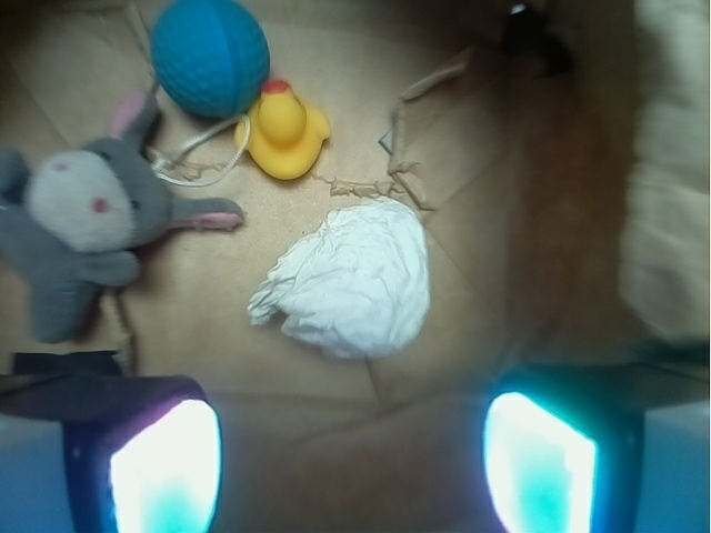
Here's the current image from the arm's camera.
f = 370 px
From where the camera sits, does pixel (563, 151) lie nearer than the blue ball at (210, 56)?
No.
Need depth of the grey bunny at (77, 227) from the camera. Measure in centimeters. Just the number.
9.9
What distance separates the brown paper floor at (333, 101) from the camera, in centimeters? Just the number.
15.0
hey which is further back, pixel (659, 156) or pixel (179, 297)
pixel (179, 297)
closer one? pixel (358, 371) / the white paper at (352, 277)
white paper at (352, 277)
